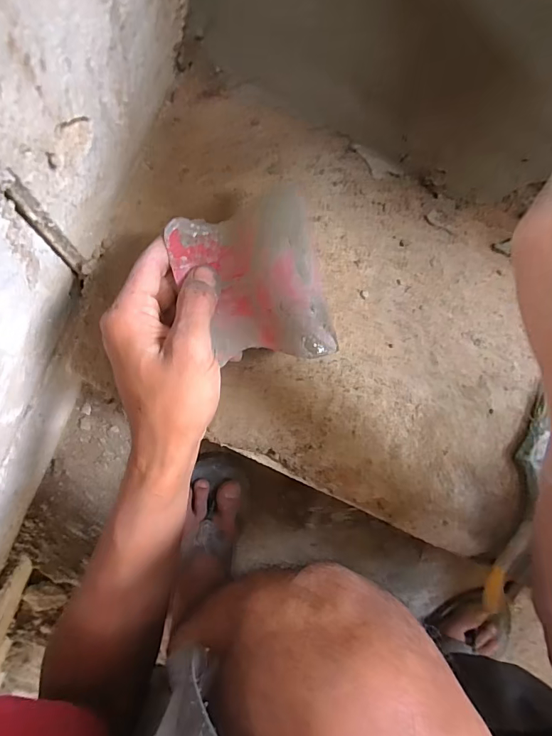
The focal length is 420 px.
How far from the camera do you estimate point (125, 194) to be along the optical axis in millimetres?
327

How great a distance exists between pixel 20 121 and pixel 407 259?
305mm

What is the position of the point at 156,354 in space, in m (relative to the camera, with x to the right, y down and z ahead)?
(-0.070, -0.008, 0.242)

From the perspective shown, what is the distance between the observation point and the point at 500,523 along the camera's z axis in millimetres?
405

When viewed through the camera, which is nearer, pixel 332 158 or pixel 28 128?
pixel 28 128

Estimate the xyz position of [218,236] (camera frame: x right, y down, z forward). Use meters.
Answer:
(-0.040, -0.087, 0.286)

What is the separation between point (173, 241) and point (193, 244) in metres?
0.013

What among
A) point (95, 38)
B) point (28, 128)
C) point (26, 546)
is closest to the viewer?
point (28, 128)

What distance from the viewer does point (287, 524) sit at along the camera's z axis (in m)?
0.607

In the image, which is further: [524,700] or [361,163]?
[524,700]

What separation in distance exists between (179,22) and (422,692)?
40.3cm

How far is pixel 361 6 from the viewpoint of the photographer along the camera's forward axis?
0.270 metres

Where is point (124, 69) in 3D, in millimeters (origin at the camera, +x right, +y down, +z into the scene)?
(-88, -169, 244)

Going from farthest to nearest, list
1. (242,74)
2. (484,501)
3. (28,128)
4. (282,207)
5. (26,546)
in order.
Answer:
(26,546) > (484,501) > (242,74) > (282,207) > (28,128)

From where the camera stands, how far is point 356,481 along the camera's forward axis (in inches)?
14.87

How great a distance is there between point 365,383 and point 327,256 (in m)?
0.114

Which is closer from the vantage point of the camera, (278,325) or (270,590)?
(270,590)

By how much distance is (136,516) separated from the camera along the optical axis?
0.263 m

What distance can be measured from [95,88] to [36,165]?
2.31 inches

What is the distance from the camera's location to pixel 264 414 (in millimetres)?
353

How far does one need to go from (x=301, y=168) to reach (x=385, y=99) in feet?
0.250

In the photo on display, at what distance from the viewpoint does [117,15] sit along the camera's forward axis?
8.33 inches

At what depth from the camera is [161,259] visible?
26.9cm
